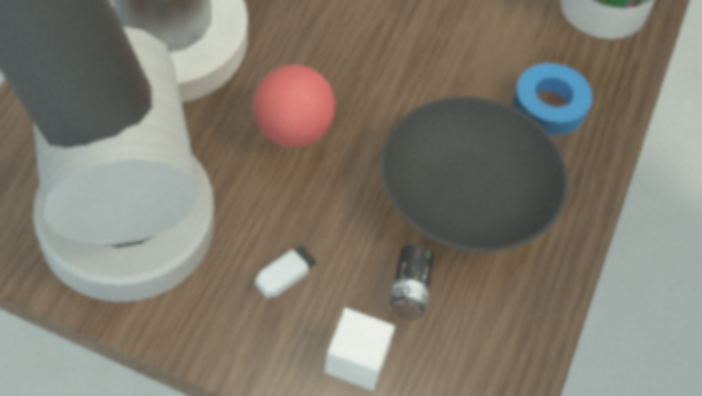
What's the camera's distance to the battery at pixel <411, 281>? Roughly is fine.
84 cm

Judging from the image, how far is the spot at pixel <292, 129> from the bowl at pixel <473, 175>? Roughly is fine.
15 cm

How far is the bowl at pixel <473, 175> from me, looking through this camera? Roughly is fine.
92 cm

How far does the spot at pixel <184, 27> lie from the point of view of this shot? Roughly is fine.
90 cm

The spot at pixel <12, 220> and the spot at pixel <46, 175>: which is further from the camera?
the spot at pixel <12, 220>

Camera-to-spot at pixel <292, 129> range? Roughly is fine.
88 cm

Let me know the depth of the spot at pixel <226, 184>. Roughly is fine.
90 cm

